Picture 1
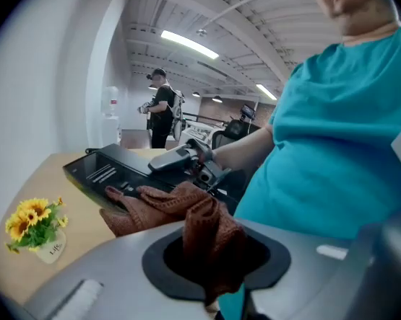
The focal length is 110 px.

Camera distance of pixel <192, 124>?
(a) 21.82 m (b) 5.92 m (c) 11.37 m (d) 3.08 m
d

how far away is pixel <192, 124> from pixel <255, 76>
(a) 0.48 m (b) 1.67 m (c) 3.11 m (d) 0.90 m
c

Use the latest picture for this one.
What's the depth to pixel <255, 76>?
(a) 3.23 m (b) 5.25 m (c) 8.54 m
a

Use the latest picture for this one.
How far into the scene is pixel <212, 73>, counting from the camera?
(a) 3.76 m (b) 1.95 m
a

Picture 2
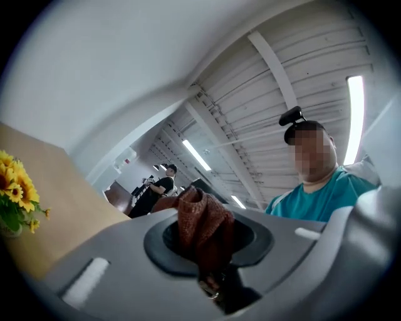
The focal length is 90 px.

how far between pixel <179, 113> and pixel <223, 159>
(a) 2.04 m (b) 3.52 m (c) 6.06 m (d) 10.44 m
a

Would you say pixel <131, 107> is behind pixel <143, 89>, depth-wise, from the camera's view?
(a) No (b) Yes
b

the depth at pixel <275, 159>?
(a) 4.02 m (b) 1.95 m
b

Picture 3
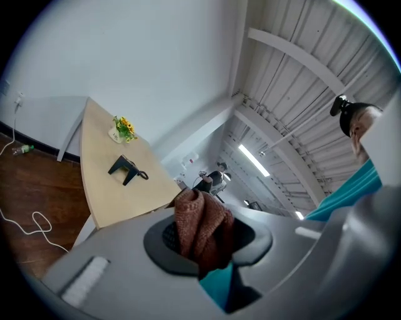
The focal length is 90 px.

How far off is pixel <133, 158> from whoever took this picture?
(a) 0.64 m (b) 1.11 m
a

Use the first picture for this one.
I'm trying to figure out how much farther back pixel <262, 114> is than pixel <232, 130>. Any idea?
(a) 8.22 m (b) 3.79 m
b

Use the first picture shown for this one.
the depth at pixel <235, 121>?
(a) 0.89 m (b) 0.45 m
a

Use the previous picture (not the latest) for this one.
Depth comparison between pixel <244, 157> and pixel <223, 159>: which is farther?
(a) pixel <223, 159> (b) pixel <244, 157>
a

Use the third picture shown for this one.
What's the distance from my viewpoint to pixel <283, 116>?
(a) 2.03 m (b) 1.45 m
b

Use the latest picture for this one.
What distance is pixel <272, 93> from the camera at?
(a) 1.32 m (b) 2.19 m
a

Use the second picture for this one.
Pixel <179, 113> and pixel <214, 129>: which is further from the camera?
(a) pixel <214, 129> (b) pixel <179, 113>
b

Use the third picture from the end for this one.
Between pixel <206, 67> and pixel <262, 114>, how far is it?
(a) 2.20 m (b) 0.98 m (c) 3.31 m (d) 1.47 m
c

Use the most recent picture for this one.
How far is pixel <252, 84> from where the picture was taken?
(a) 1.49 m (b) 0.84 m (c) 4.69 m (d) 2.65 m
a

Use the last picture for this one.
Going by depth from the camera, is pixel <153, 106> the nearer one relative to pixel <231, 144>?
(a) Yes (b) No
a

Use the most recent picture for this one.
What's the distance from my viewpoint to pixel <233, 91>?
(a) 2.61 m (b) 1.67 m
b

